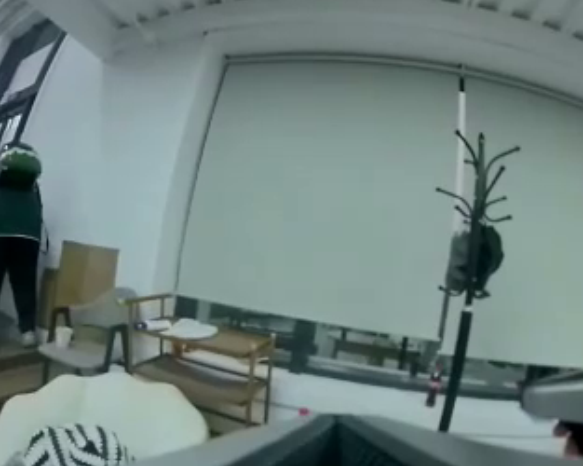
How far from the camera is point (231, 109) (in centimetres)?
193.7

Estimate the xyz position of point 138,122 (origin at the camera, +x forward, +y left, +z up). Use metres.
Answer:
(1.889, 1.091, 0.804)

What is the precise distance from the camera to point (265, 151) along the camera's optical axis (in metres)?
1.81

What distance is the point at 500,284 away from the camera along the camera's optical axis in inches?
52.48

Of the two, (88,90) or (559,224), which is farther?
(88,90)

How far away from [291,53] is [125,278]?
1898 millimetres

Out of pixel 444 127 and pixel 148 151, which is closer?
pixel 444 127

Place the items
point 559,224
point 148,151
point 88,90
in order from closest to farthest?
point 559,224 < point 148,151 < point 88,90

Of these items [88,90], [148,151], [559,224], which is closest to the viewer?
[559,224]

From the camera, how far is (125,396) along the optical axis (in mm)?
980

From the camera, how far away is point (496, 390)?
1.32m

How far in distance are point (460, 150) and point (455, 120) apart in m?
0.21

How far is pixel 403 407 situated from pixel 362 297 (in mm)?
651

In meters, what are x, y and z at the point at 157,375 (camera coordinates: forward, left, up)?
(1.170, 0.648, -0.648)

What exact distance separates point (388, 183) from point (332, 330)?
96.8 cm

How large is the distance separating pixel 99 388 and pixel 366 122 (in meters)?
1.98

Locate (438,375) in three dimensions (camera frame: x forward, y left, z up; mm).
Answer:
(1233, -770, -745)

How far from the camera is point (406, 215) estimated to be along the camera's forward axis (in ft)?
5.03

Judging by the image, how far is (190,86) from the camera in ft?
5.97

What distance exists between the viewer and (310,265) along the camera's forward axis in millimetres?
1624

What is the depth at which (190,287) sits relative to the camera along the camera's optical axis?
5.892ft

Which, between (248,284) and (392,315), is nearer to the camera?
(392,315)

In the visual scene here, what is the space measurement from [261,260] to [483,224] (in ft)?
3.97
